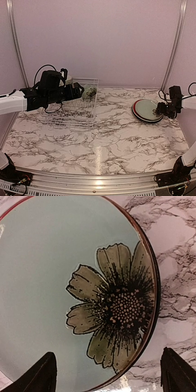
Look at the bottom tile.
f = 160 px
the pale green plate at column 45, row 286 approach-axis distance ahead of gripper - 0.07 metres
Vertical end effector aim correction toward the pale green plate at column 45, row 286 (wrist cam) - Up
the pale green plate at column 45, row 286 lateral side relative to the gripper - Left
